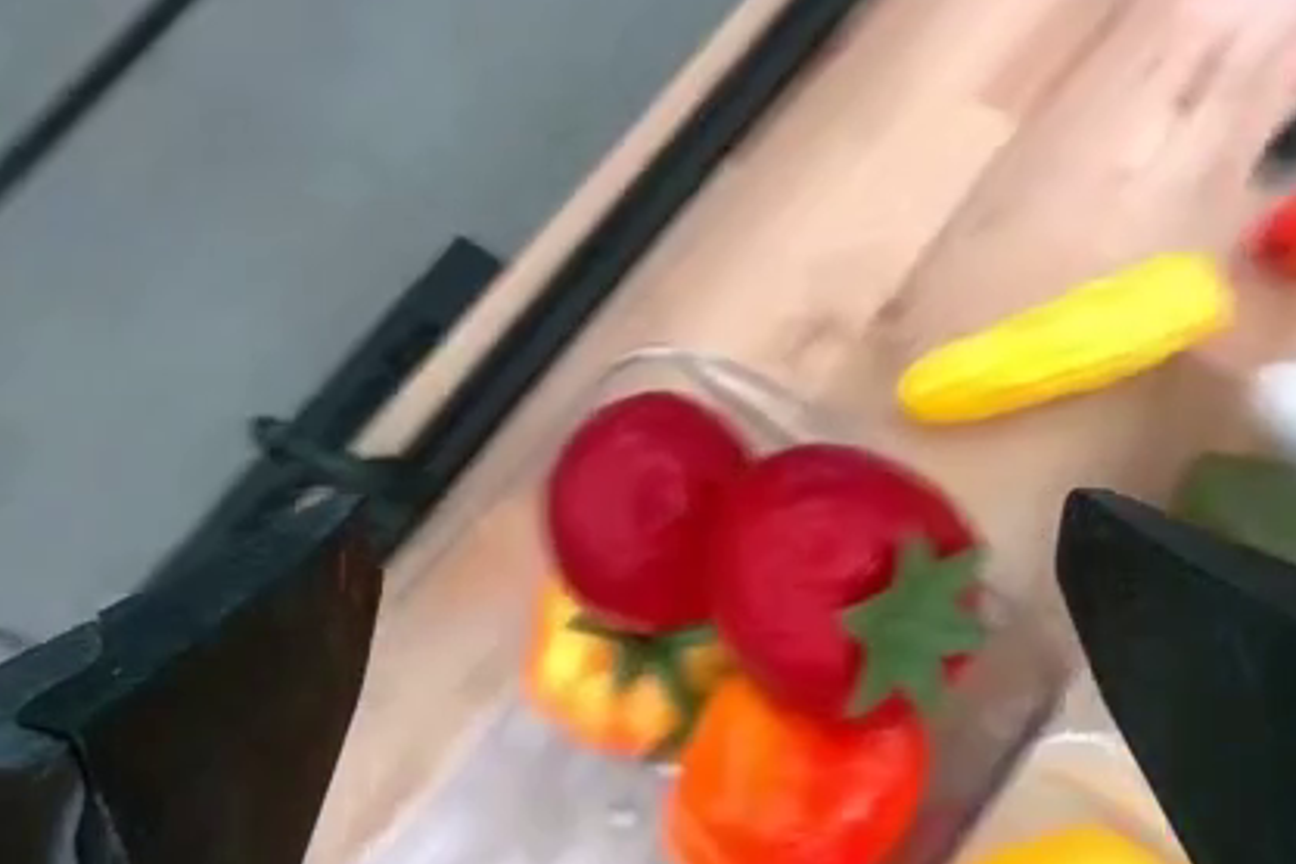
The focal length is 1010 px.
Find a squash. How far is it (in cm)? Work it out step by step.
Location: (1064, 334)
Edges: (905, 410), (1225, 282)
Apparent span = √((1225 - 905)² + (410 - 282)²) = 345 px
Real span ≈ 12.0 cm
Depth = focal length · real span / apparent span = 1010 · 12.0 / 345 = 35.1 cm
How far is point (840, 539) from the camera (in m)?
0.236
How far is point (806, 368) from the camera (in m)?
0.404
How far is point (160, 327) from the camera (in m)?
1.443
